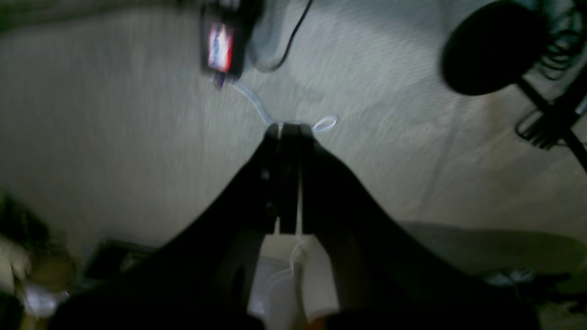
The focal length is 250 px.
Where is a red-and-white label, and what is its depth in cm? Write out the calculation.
Location: (221, 32)
Opposite edges: (219, 70), (221, 24)
Size in the image = sqrt((221 - 219)**2 + (70 - 24)**2) = 46 px
True size ~ 10.0 cm
Depth = focal length * true size / size in the image = 250 * 10.0 / 46 = 54.3 cm
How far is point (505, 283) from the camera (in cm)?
129.6
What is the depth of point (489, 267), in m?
1.270
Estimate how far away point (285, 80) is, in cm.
65.3
